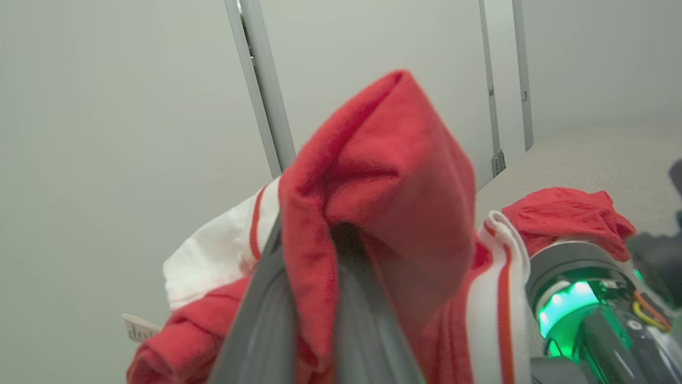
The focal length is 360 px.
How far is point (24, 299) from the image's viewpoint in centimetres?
44.7

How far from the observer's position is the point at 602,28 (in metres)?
0.971

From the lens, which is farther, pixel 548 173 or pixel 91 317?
pixel 548 173

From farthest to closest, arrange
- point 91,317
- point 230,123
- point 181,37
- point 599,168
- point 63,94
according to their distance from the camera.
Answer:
point 599,168, point 230,123, point 181,37, point 91,317, point 63,94

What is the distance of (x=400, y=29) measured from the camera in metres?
0.974

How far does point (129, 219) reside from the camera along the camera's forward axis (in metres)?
0.536

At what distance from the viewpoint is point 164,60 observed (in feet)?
1.814

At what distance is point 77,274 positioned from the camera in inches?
19.32

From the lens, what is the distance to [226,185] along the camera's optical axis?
0.655m

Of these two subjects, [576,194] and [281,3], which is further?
[281,3]

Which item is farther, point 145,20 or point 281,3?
point 281,3

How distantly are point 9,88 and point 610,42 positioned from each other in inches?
52.88

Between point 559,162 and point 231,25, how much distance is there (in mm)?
818

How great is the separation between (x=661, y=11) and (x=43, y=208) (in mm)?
1411

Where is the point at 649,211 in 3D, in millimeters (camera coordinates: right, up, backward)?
(498, -32, -577)

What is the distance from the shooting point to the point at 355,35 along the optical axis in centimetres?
85.4

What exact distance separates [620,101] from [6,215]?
1.417 meters

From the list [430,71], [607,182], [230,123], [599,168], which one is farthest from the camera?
[430,71]

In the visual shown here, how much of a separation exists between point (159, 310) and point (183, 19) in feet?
1.626

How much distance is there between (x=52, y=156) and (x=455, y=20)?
1.188 meters

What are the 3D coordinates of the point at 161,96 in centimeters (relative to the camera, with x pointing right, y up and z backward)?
(-29.5, 15.7, -55.5)

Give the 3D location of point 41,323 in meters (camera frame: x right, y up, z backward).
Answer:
(-0.417, -0.185, -0.463)

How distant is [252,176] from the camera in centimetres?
69.4
